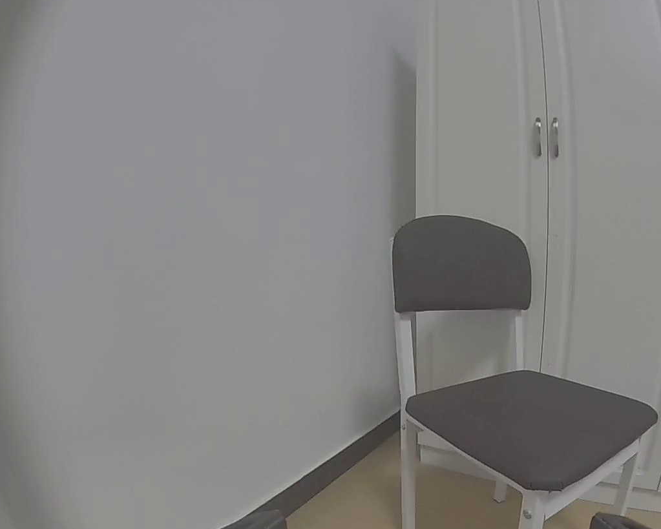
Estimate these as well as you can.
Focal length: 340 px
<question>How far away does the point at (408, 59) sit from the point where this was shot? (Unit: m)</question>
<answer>It's 1.442 meters away.</answer>
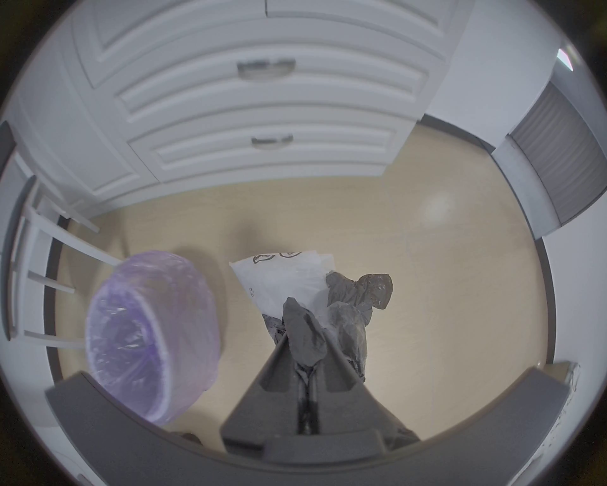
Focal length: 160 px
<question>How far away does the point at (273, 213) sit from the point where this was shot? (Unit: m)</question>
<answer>It's 0.491 meters away.</answer>
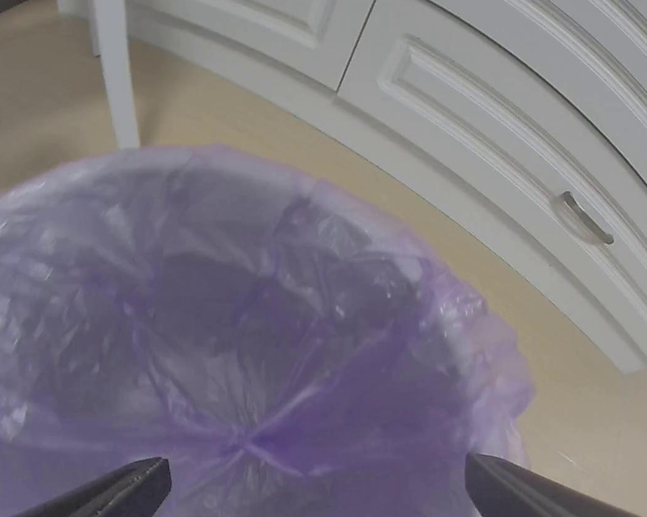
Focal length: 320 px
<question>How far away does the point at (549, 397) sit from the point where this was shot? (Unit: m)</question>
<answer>It's 0.423 meters away.</answer>
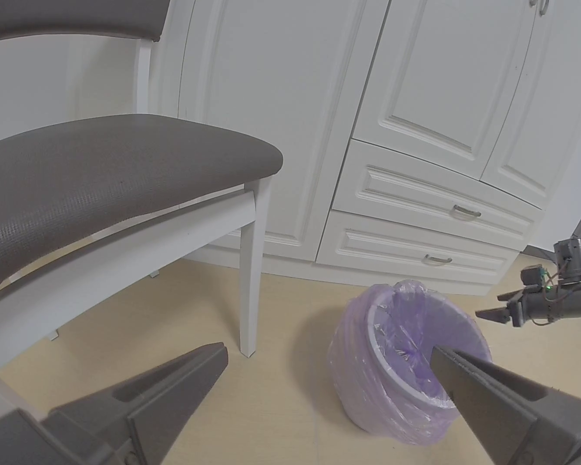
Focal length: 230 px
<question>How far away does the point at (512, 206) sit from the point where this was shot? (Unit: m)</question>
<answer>It's 0.504 meters away.</answer>
